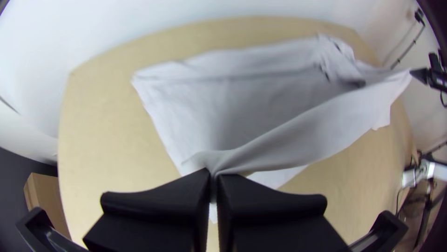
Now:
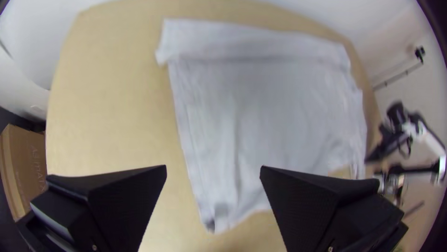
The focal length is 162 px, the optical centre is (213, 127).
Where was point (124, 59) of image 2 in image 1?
[112, 120]
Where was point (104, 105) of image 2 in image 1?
[103, 169]
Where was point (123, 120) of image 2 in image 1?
[121, 183]
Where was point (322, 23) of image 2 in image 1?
[319, 15]
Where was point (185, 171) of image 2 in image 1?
hidden
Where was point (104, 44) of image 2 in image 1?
[93, 105]
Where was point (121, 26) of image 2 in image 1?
[105, 83]
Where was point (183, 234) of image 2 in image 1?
out of view
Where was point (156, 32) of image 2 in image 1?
[137, 84]
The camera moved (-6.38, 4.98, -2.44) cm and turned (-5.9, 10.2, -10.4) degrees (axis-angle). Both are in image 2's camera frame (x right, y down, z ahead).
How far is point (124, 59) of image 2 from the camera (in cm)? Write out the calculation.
Same point in image 1: (112, 120)
Lens distortion: too large to triangulate
Depth ≈ 24.7 cm
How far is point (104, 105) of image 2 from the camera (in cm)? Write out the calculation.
Same point in image 1: (103, 169)
Lens distortion: too large to triangulate
Depth ≈ 22.3 cm
